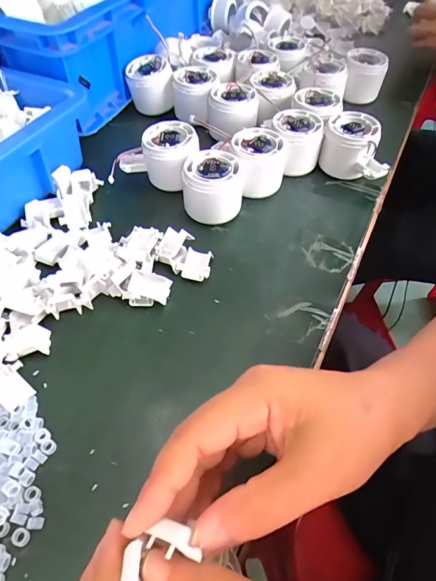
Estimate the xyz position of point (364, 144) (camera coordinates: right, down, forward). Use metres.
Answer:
(0.152, -0.152, 0.412)

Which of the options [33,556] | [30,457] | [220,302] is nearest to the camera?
[33,556]

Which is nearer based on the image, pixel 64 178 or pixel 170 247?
pixel 170 247

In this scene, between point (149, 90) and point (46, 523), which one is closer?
point (46, 523)

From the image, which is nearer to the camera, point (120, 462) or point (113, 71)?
point (120, 462)

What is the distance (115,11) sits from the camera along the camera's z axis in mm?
427

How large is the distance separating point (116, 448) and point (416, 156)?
0.88m

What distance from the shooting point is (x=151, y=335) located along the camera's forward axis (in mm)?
322

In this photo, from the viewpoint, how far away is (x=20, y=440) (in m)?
0.26

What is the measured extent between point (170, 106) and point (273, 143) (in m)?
0.18

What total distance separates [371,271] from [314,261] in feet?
2.03

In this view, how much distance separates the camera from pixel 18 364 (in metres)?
0.29

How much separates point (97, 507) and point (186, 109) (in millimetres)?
438

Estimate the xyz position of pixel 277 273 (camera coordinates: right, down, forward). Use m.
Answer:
(0.054, -0.015, 0.360)

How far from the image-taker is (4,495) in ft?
0.79

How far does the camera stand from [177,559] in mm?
160

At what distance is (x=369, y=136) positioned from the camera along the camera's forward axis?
1.371 ft

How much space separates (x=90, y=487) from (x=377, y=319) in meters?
0.87

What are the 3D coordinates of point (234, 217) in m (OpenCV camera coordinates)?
(0.017, -0.074, 0.403)

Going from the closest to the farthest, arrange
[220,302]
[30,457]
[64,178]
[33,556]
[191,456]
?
[191,456], [33,556], [30,457], [220,302], [64,178]

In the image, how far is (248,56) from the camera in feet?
1.68

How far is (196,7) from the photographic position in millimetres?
587

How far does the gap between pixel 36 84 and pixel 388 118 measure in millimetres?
494
